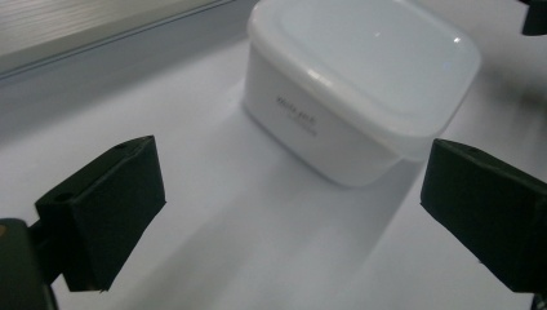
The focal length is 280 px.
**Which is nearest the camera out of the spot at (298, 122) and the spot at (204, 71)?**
The spot at (298, 122).

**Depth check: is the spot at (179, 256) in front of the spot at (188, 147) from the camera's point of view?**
Yes.

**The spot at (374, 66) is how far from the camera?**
14.1 cm.

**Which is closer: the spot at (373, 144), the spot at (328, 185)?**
The spot at (373, 144).

